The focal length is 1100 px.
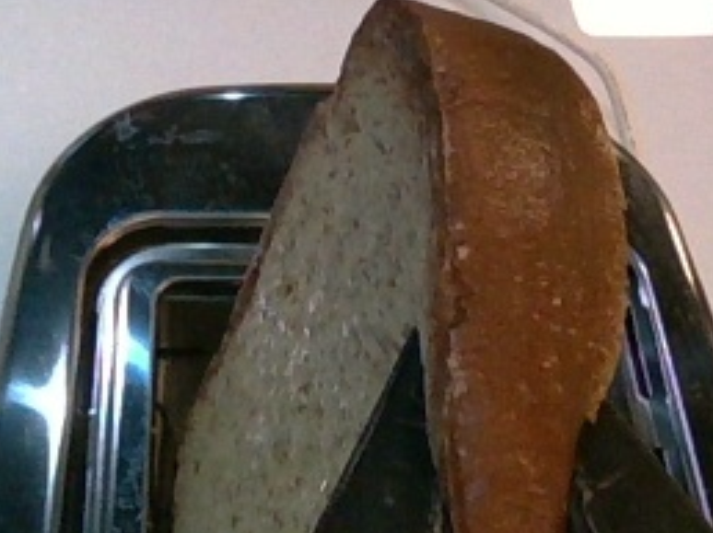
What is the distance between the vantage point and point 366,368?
116mm

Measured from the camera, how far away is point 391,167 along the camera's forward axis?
0.363 feet

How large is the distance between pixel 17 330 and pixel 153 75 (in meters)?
0.305

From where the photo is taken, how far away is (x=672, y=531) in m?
0.074

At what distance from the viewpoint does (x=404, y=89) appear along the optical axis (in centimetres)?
10.7

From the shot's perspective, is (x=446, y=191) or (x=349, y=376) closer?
(x=446, y=191)

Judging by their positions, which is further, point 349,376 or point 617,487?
point 349,376

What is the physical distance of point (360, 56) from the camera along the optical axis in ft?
0.423

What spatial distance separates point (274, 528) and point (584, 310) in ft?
0.239

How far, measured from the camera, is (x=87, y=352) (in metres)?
0.225

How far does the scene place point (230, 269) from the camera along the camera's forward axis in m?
0.236

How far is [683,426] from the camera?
0.231 m

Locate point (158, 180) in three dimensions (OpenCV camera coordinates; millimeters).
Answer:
(-43, -19, 244)

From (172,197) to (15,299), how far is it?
0.126 feet

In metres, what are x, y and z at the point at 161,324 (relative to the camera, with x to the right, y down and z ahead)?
(-0.040, 0.012, 0.234)

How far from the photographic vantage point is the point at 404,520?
7.5 centimetres

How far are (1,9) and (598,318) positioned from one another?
0.491 m

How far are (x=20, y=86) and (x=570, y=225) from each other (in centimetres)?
45.1

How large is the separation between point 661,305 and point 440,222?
169mm

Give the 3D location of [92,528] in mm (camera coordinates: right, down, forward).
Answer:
(-47, 47, 208)
